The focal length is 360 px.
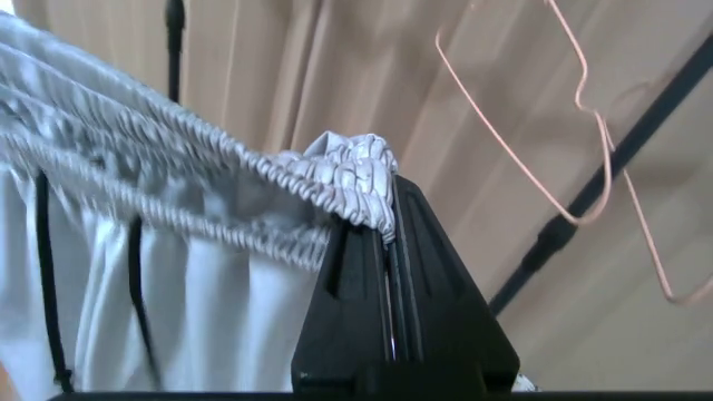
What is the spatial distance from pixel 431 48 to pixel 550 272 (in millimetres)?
523

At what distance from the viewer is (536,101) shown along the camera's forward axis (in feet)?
2.057

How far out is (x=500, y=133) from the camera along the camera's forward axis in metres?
0.674

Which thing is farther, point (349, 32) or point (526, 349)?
point (526, 349)

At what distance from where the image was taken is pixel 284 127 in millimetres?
888

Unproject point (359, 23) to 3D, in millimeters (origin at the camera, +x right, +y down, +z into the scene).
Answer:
(8, -341, 687)

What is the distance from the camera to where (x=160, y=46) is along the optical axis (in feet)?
3.100

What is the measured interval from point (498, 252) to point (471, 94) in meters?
0.346

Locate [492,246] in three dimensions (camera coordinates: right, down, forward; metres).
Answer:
(0.300, 0.095, 0.791)

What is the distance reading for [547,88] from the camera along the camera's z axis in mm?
611

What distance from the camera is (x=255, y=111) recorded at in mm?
886

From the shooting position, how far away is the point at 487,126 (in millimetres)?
673

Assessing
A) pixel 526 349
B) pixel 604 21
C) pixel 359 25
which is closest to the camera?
pixel 604 21

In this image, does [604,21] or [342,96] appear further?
[342,96]

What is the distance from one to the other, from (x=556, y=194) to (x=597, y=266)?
184 millimetres

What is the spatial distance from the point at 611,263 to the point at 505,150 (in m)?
0.311

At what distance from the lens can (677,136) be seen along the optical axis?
1.892 ft

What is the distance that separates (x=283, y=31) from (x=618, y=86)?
2.049ft

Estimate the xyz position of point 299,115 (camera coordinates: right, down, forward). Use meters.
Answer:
(-0.128, -0.201, 0.832)

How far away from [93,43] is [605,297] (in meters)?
1.456

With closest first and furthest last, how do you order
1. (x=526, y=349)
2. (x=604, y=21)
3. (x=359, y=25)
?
(x=604, y=21)
(x=359, y=25)
(x=526, y=349)

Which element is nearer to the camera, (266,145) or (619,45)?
(619,45)

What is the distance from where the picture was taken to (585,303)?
30.55 inches
